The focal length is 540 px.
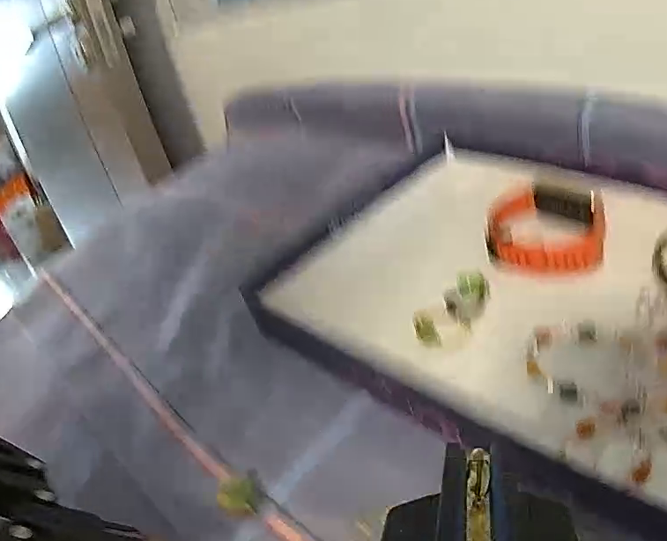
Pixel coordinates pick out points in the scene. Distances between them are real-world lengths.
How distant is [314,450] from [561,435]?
0.11 metres

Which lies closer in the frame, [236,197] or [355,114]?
[236,197]

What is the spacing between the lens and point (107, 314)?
39.4 cm

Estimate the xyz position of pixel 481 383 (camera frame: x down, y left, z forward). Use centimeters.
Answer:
(4.9, -6.4, 22.6)

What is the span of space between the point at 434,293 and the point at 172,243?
24.9 cm

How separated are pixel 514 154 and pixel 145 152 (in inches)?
22.75

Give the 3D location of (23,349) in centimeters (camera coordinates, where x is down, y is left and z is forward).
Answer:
(5.7, 26.9, 40.3)

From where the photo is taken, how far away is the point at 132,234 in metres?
0.49

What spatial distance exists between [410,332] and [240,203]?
0.24m

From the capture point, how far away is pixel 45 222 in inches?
110.17

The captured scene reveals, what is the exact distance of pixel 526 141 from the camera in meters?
0.39

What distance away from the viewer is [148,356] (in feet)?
1.09

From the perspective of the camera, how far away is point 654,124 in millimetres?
306

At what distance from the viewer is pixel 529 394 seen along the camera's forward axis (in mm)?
212

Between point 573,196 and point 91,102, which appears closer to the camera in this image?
point 573,196

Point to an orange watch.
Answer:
(546, 231)

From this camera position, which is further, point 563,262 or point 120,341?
point 120,341

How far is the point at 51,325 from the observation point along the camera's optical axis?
1.370 ft
